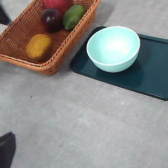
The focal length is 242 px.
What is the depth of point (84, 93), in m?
0.546
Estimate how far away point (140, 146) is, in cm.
45.0
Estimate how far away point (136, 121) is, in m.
0.480
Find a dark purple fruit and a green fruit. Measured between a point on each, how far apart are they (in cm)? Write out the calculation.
Dark purple fruit: at (52, 18), depth ≈ 63.1 cm
Green fruit: at (74, 17), depth ≈ 62.5 cm
Gap across the image ≈ 5.8 cm
Depth gap = 63.1 - 62.5 = 0.6 cm
Distance = √(gap across the image² + depth gap²) = √(5.8² + 0.6²) = 5.8 cm
